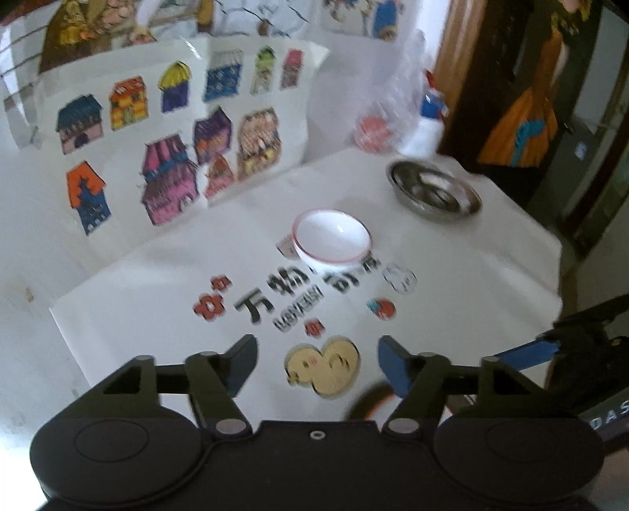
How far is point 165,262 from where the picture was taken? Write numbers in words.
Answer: thirty-one centimetres
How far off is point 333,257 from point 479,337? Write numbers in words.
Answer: twenty centimetres
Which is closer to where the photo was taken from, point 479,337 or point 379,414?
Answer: point 379,414
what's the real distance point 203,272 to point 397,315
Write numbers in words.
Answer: twenty-two centimetres
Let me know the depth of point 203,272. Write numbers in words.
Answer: thirty-one centimetres
